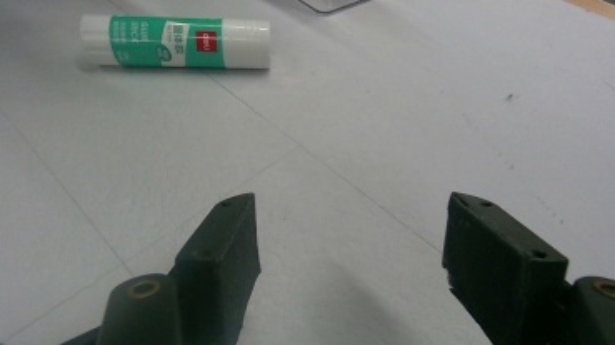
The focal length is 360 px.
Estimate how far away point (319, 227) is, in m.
0.153
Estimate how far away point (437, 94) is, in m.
0.216
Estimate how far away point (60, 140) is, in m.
0.167
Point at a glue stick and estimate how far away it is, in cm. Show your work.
Position in the image: (124, 40)
Edges: (82, 40), (268, 43)
Size in the image = sqrt((268 - 82)**2 + (43 - 40)**2) = 186 px
Physical size ~ 9.5 cm
Depth = focal length * physical size / size in the image = 360 * 9.5 / 186 = 18.4 cm
